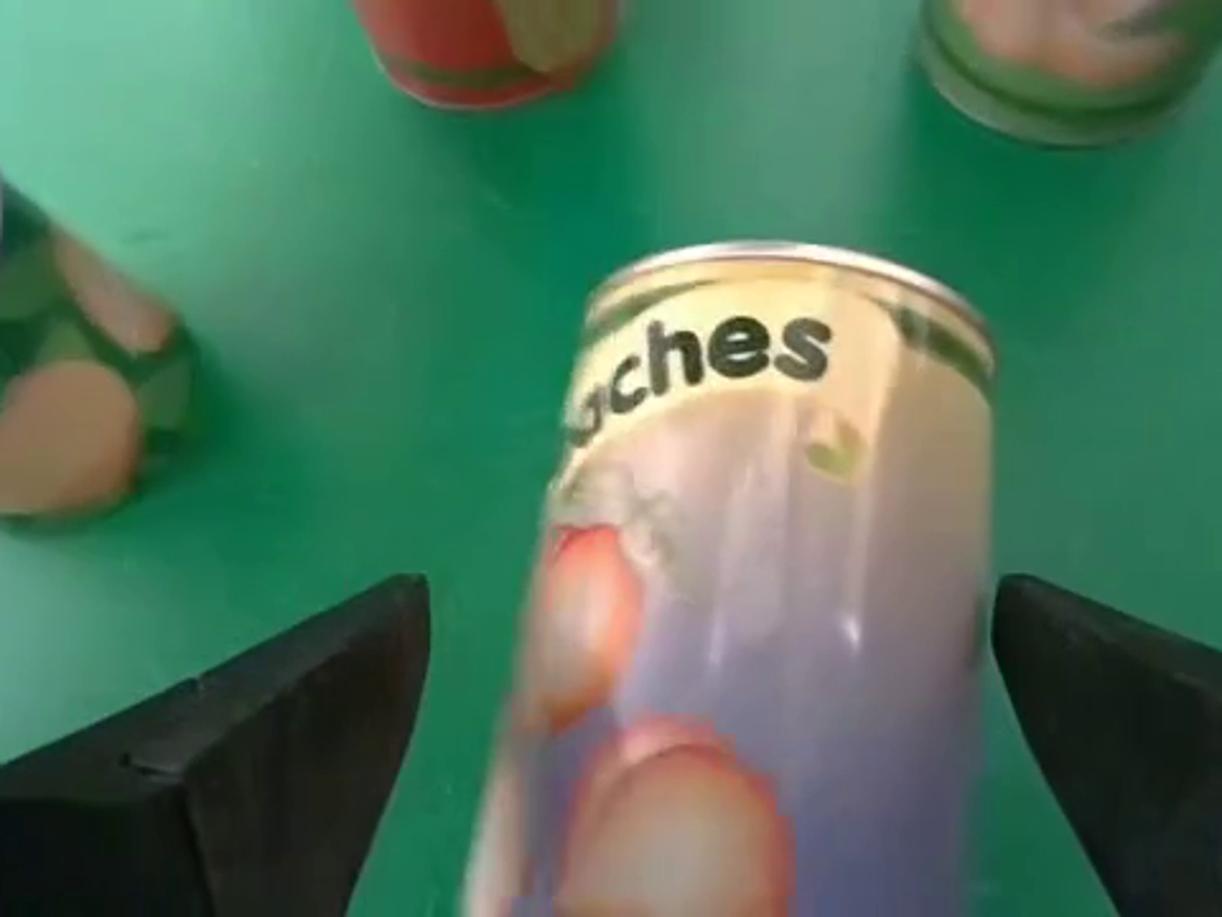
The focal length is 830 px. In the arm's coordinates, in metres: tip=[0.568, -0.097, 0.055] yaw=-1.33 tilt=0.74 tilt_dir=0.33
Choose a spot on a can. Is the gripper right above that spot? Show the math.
Can: pixel (762, 640)
Where the gripper would land: (717, 609)
Gap right in the image ≈ 0.005 m
Gap up in the image ≈ -0.006 m
Image right, in the arm's axes = (cos(yaw), sin(yaw)) = (cos(-1.33), sin(-1.33)) = (0.238, -0.971)
Image up, in the arm's axes = (-sin(yaw), cos(yaw)) = (0.971, 0.238)
Move = gap right * image right + gap up * image up = 0.005 * (0.238, -0.971) + (-0.006) * (0.971, 0.238) = (-0.005, -0.006) m
Goal = tip + move = (0.568, -0.097) + (-0.005, -0.006) = (0.563, -0.103) m
Distance to move = sqrt((-0.005)^2 + (-0.006)^2) = 0.008 m
Lined up (within 0.02 m)? 0.008 < 0.02, so yes
